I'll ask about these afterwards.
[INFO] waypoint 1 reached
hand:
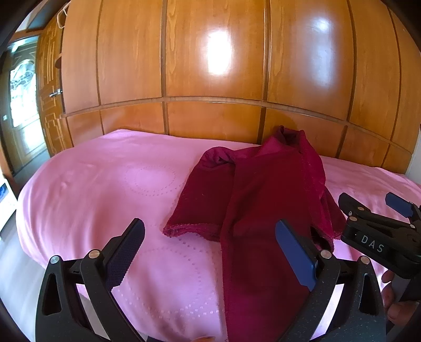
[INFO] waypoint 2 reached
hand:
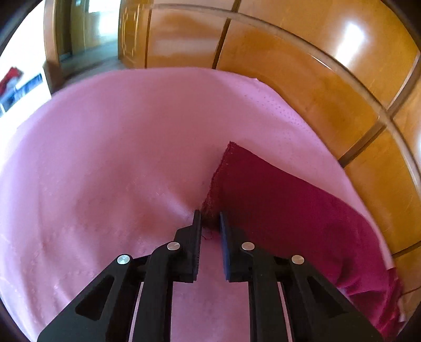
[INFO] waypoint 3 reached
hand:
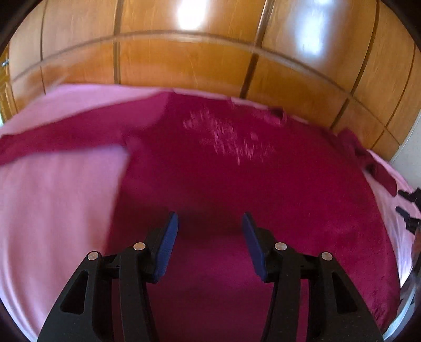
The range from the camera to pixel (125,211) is 124 millimeters.
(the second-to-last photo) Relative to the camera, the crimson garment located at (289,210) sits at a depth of 152 millimeters.
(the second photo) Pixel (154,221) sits 113 millimeters from the camera.
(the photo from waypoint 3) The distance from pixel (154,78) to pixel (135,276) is 479 millimeters.
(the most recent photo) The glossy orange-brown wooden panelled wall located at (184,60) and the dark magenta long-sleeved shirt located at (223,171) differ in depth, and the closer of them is the dark magenta long-sleeved shirt.
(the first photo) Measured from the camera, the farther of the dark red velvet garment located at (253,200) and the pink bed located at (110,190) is the pink bed.
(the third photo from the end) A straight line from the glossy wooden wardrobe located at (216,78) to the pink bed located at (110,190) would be 544 millimeters long.
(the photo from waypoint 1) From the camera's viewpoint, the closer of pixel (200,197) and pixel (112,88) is pixel (200,197).
